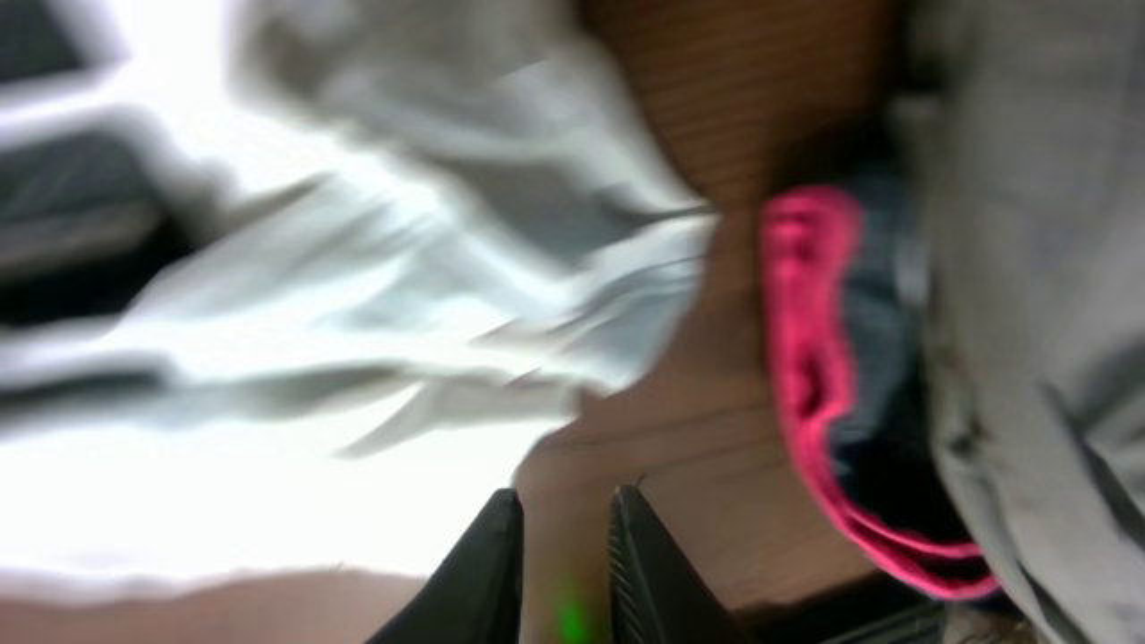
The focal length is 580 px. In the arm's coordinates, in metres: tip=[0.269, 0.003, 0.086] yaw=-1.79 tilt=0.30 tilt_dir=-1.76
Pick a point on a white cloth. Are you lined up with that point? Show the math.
White cloth: at (358, 322)
Where the gripper would land: (477, 315)
Error right in the picture ≈ -0.034 m
Error up in the picture ≈ 0.001 m
Picture right, in the arm's axes = (cos(yaw), sin(yaw)) = (cos(-1.79), sin(-1.79)) = (-0.217, -0.976)
Picture up, in the arm's axes = (-sin(yaw), cos(yaw)) = (0.976, -0.217)
Move = error right · picture right + error up · picture up = -0.034 · (-0.217, -0.976) + 0.001 · (0.976, -0.217) = (0.008, 0.033) m
Goal = tip + move = (0.269, 0.003) + (0.008, 0.033) = (0.277, 0.036) m
Length of the move = √(0.008² + 0.033²) = 0.034 m
Lined up (within 0.02 m)? 0.034 ≥ 0.02, so no
